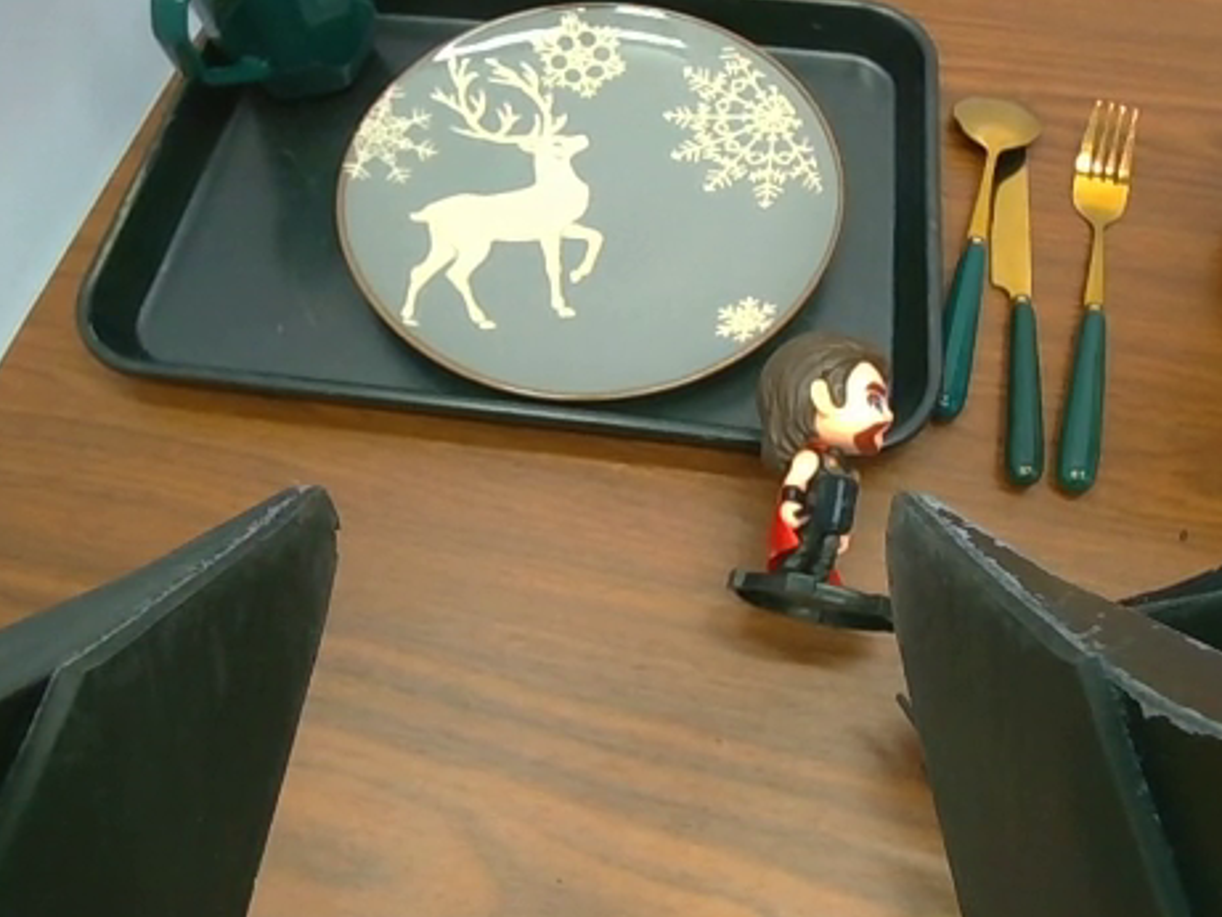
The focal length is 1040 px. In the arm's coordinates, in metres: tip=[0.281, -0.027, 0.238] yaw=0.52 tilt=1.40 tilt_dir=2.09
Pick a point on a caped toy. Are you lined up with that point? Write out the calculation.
Caped toy: at (823, 470)
Spot straight below the gripper: (642, 785)
Error right in the image ~ 0.061 m
Error up in the image ~ 0.088 m
Image right, in the arm's axes = (cos(yaw), sin(yaw)) = (cos(0.52), sin(0.52)) = (0.868, 0.497)
Image up, in the arm's axes = (-sin(yaw), cos(yaw)) = (-0.497, 0.868)
Move = error right * image right + error up * image up = 0.061 * (0.868, 0.497) + 0.088 * (-0.497, 0.868) = (0.009, 0.107) m
Target = tip + move = (0.281, -0.027) + (0.009, 0.107) = (0.290, 0.080) m
Length of the move = sqrt(0.009**2 + 0.107**2) = 0.107 m
Lined up (within 0.02 m)? 0.107 >= 0.02, so no
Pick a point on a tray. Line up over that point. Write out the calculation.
Tray: at (202, 258)
Spot straight below the gripper: (642, 785)
Error right in the image ~ -0.191 m
Error up in the image ~ 0.212 m
Image right, in the arm's axes = (cos(yaw), sin(yaw)) = (cos(0.52), sin(0.52)) = (0.868, 0.497)
Image up, in the arm's axes = (-sin(yaw), cos(yaw)) = (-0.497, 0.868)
Move = error right * image right + error up * image up = -0.191 * (0.868, 0.497) + 0.212 * (-0.497, 0.868) = (-0.271, 0.089) m
Target = tip + move = (0.281, -0.027) + (-0.271, 0.089) = (0.010, 0.062) m
Length of the move = sqrt((-0.271)**2 + 0.089**2) = 0.285 m
Lined up already (within 0.02 m)? 0.285 >= 0.02, so no
